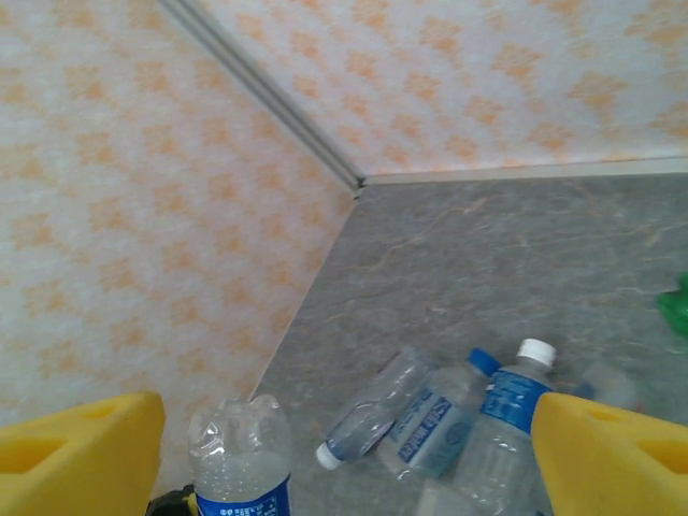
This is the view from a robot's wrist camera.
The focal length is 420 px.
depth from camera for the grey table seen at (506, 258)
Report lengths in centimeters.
54 cm

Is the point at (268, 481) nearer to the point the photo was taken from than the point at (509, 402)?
Yes

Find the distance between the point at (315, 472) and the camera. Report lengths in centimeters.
56 cm

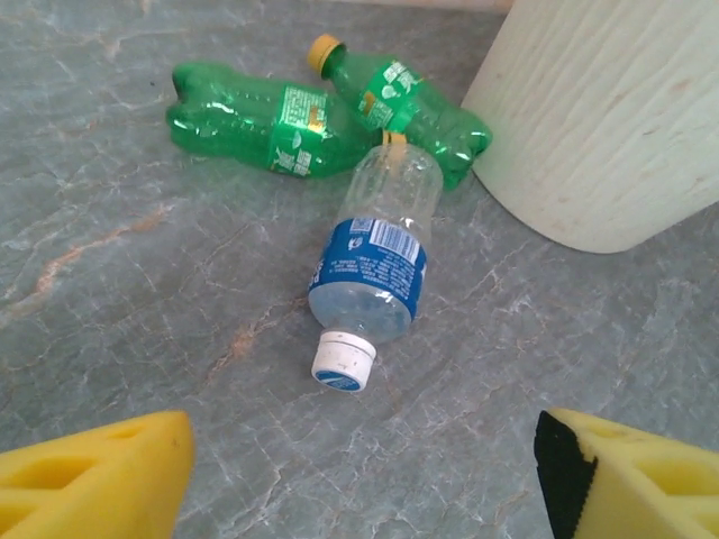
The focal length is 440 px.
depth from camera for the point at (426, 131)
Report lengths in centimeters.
33 cm

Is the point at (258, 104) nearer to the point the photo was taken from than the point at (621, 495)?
No

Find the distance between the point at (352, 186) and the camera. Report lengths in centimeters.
28 cm

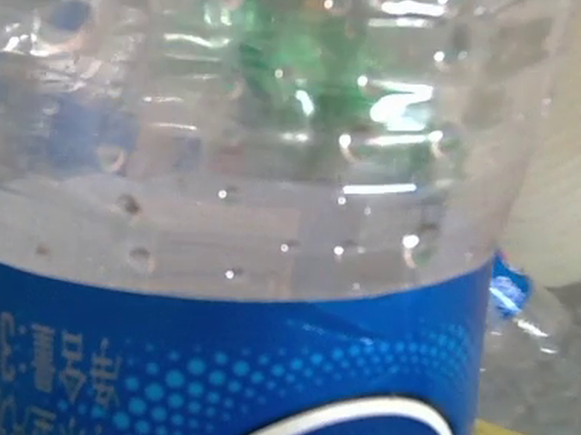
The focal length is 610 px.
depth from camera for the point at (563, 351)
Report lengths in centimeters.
54 cm

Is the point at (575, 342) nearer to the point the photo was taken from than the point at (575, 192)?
No

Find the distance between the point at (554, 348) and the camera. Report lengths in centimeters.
44 cm

